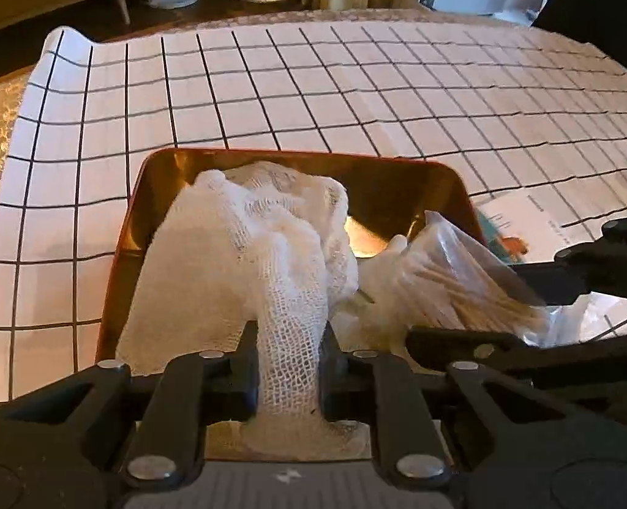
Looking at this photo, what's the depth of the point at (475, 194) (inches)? About 13.4 in from the camera.
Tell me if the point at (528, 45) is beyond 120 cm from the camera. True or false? False
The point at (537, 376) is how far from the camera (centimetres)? I'd say 11.2 cm.
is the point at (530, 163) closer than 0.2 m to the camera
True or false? False
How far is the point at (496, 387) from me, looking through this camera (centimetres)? Depth: 8.8 cm.
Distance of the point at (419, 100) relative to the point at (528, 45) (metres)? About 0.280 m apart.
